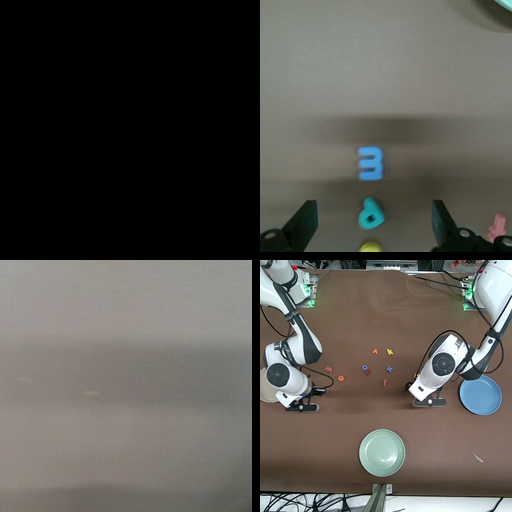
Determine the additional camera distance of the spot at pixel (115, 510) over the spot at pixel (5, 283).
(A) 1.7cm
(B) 0.9cm
(C) 3.2cm
(D) 0.5cm
-> (C) 3.2cm
Where along the depth axis is the spot at pixel (54, 351), counting from the camera?
(A) 37.8cm
(B) 10.9cm
(C) 20.3cm
(D) 70.2cm
-> (C) 20.3cm
Estimate the real-world distance between the spot at pixel (139, 405) and the spot at pixel (54, 351).
(A) 5.0cm
(B) 9.0cm
-> (A) 5.0cm
camera to the spot at pixel (139, 405) distance pls
(A) 21.5cm
(B) 34.9cm
-> (A) 21.5cm
Depth estimate for the spot at pixel (141, 332), please.
(A) 20.8cm
(B) 34.9cm
(C) 12.4cm
-> (A) 20.8cm
Less than 10cm from the camera: is that where the spot at pixel (212, 463) is?
(A) Yes
(B) No
-> (B) No
